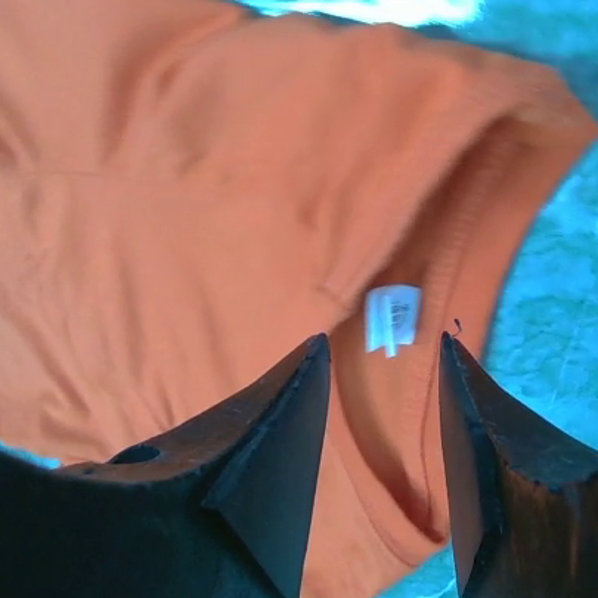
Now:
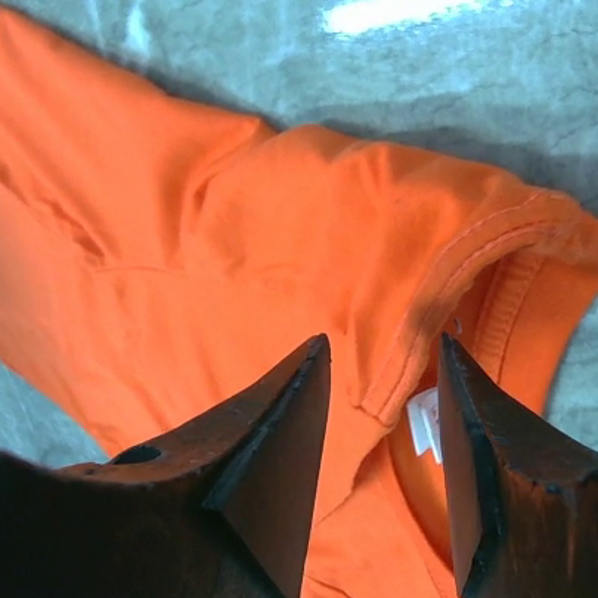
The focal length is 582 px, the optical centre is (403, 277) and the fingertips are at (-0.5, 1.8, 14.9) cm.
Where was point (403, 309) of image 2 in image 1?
[383, 194]
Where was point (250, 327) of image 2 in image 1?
[193, 236]
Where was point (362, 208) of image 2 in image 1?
[350, 93]
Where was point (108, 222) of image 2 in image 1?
[29, 117]
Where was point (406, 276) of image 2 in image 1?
[392, 157]
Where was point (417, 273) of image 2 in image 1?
[403, 154]
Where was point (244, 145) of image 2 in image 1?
[220, 30]
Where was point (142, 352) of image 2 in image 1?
[44, 276]
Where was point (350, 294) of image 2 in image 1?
[325, 186]
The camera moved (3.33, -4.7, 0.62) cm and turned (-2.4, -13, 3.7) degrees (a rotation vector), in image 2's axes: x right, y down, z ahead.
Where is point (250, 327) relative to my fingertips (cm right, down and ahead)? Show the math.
Match in image 1: (193, 236)
Lens distortion: small
Without the rotation = (193, 236) rotated by (2.4, 13, -3.7) degrees = (330, 223)
Shift in y = 223 − 327 = -104 px
Pixels from centre = 223 − 277 = -54 px
Depth = (focal length × move down − pixels from centre × move ahead) ÷ shift = (582 × (-4.7) − (-54) × 0.62) ÷ (-104) = (-2735.4 − (-33.48)) ÷ (-104) = -2701.92 ÷ (-104) = 26.0 cm
Right of the camera = (x − centre x) × depth ÷ focal length = (250 − 403) × 26.0 ÷ 582 = -6.8 cm
Down from the camera = (y − centre y) × depth ÷ focal length = (327 − 277) × 26.0 ÷ 582 = 2.2 cm
Offset = (right, down, depth) − fingertips = (-6.8, 2.2, 26.0) − (-0.5, 1.8, 14.9) = (-6.3, 0.4, 11.1) cm
Between the fingers? no
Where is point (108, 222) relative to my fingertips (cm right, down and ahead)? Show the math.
Match in image 1: (29, 117)
Lens distortion: small
Without the rotation = (29, 117) rotated by (2.4, 13, -3.7) degrees = (182, 128)
Shift in y = 128 − 222 = -94 px
Pixels from centre = 128 − 277 = -149 px
Depth = (focal length × move down − pixels from centre × move ahead) ÷ shift = (582 × (-4.7) − (-149) × 0.62) ÷ (-94) = (-2735.4 − (-92.38)) ÷ (-94) = -2643.02 ÷ (-94) = 28.1 cm
Right of the camera = (x − centre x) × depth ÷ focal length = (108 − 403) × 28.1 ÷ 582 = -14.2 cm
Down from the camera = (y − centre y) × depth ÷ focal length = (222 − 277) × 28.1 ÷ 582 = -2.7 cm
Offset = (right, down, depth) − fingertips = (-14.2, -2.7, 28.1) − (-0.5, 1.8, 14.9) = (-13.7, -4.5, 13.2) cm
Between the fingers? no
